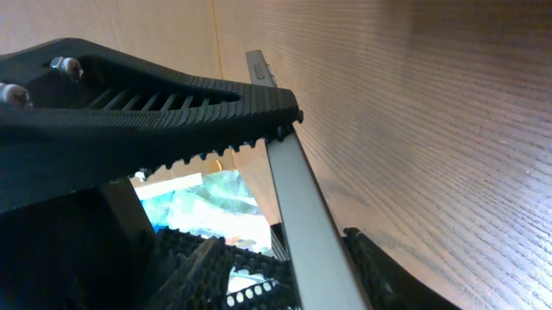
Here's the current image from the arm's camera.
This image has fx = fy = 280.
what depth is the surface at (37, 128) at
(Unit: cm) 4.8 cm
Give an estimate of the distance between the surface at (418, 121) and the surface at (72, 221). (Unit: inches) 7.2 in
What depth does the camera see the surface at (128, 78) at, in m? 0.079 m
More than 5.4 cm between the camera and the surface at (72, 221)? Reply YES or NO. YES
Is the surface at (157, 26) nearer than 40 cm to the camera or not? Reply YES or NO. NO
